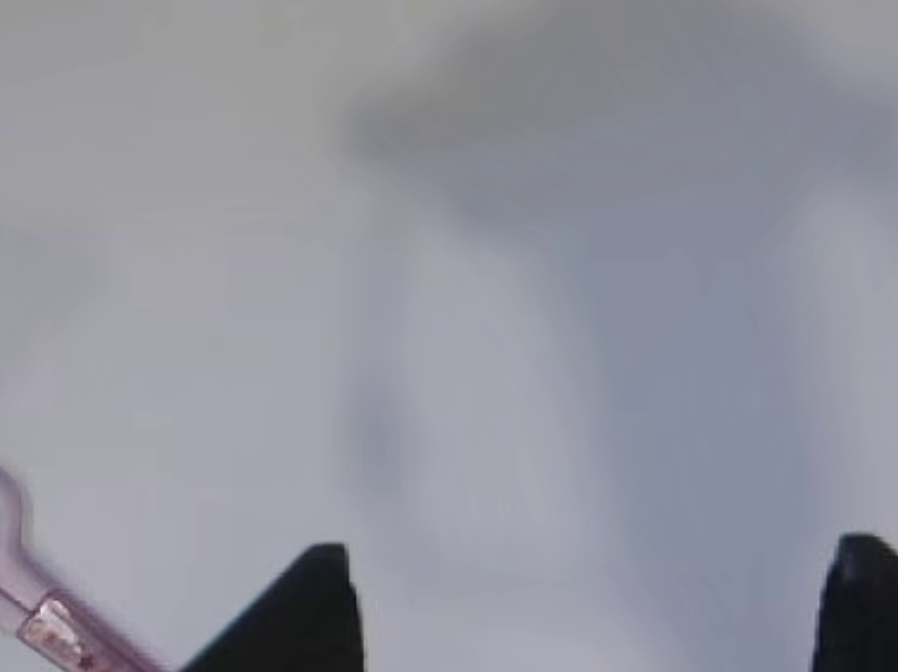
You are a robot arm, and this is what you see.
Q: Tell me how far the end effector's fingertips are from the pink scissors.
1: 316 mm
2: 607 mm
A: 1
